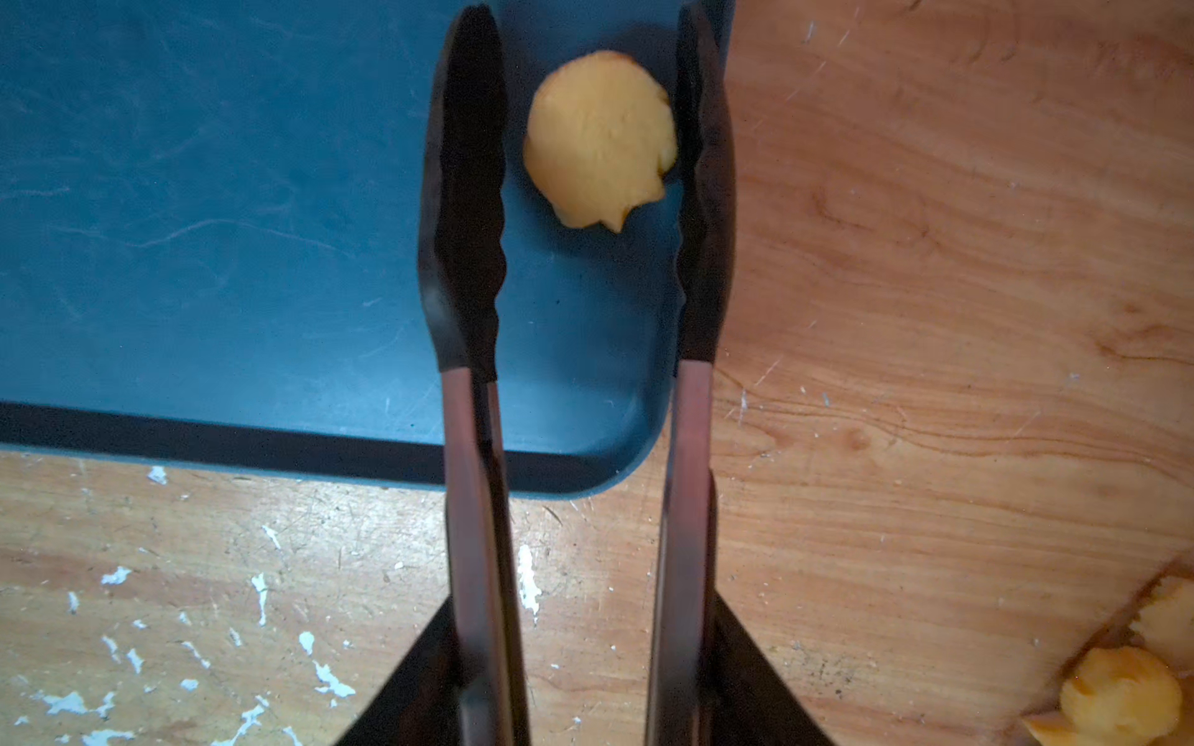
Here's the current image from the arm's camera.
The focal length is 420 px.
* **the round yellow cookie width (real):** 3.9 cm.
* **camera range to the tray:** 13.0 cm.
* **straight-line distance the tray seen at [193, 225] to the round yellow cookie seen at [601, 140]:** 12.9 cm.
